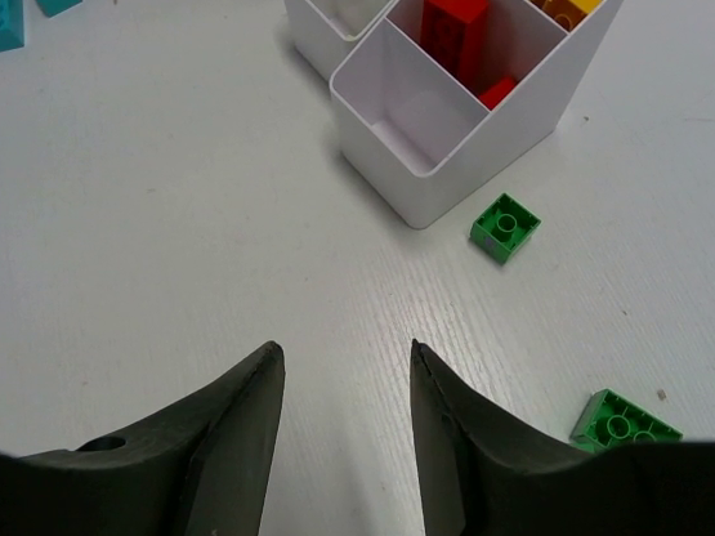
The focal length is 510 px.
(1) To move the small green brick located at <505, 226> onto the spot where the white container located at <423, 139> is, which way and how far in camera left/right, up/down and forward/back? Answer in millimetres.
Solution: Left: 54mm / up: 63mm / forward: 14mm.
(2) Judging by the image, which way, down or up, should the red lego located at <454, 19> go to reach the white container located at <423, 139>?
Solution: Down.
(3) If a person nudged the red lego located at <454, 19> into line with the gripper, toward which side of the image would they nudge it?
Solution: Left.
(4) Will the fingertips go beyond the red lego located at <454, 19> if the gripper is pushed forward 330mm? True or false?
Solution: True.
